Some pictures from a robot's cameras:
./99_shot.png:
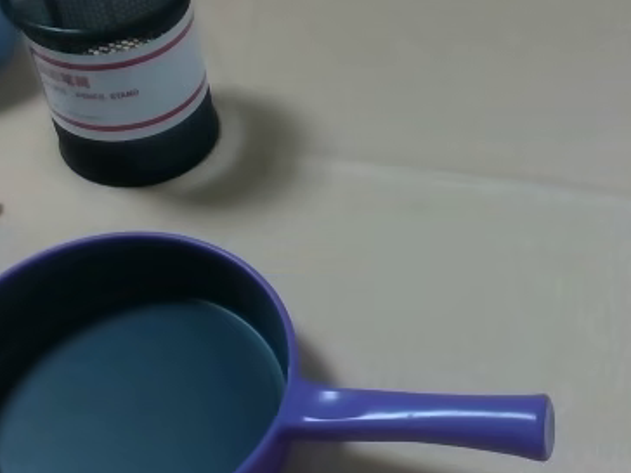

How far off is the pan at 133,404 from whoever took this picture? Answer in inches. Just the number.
17.4

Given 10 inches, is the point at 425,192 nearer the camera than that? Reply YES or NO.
NO

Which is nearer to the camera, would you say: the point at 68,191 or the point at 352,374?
point at 352,374

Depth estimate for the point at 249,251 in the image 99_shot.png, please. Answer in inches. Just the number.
19.7

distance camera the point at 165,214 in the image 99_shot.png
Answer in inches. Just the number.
20.5

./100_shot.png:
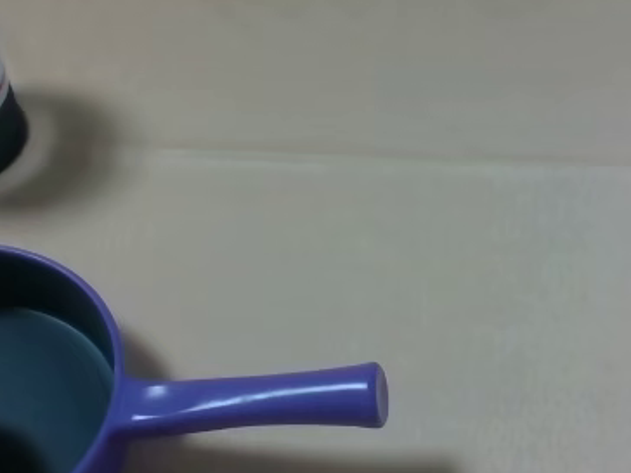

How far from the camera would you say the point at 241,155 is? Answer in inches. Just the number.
20.9

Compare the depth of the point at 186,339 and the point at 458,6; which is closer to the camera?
point at 186,339

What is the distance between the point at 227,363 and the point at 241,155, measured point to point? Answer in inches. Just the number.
4.9

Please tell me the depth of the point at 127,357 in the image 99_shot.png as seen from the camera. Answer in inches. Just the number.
18.1

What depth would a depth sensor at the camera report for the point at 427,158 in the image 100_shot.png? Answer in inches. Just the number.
20.7

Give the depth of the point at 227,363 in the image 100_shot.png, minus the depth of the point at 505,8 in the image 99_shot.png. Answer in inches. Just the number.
-6.6

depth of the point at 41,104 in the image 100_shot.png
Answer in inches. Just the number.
21.8

